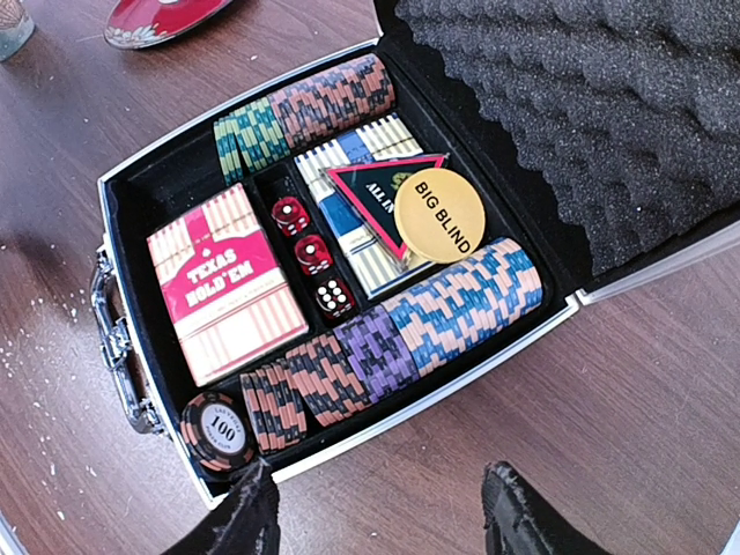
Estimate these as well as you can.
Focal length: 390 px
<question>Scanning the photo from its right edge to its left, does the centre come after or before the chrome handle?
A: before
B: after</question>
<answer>A</answer>
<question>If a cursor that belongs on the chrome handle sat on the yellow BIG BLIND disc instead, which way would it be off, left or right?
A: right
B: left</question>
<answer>A</answer>
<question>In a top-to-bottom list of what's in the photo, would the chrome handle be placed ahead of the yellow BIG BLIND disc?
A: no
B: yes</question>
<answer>A</answer>
